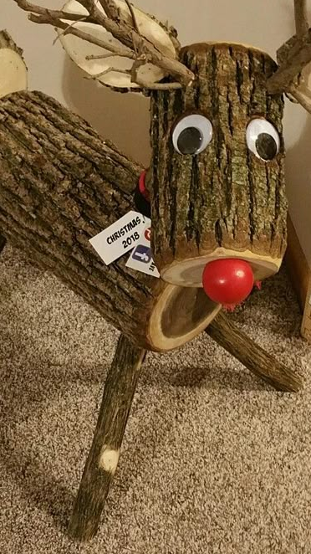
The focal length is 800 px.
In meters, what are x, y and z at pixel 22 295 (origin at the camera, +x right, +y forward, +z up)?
(-0.24, 1.45, -0.03)

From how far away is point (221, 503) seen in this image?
1158 millimetres

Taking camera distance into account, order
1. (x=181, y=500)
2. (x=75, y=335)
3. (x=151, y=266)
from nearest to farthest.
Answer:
(x=151, y=266)
(x=181, y=500)
(x=75, y=335)

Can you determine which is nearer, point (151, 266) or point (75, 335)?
point (151, 266)

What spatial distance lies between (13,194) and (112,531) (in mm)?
483

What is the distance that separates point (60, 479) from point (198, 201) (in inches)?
21.7

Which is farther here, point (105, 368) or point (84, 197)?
point (105, 368)

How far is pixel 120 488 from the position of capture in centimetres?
118

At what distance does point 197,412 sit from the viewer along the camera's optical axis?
127cm

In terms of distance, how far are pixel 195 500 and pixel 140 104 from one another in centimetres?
69

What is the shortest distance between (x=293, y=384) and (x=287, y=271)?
0.27 metres

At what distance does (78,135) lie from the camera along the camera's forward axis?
1098 millimetres

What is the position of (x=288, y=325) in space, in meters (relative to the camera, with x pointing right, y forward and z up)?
(0.23, 1.39, -0.08)

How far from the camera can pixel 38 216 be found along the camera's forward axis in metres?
1.05

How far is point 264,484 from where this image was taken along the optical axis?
3.86 feet

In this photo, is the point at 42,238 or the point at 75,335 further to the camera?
the point at 75,335

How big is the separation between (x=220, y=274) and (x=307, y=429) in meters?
0.52

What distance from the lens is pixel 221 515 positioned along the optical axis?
1146 mm

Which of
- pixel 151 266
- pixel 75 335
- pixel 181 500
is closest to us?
pixel 151 266

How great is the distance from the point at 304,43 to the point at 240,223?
0.19 m

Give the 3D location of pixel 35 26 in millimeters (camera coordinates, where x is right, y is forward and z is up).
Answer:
(-200, 1320, 418)

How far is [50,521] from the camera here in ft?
3.74

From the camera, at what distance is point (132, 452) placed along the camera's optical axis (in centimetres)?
122
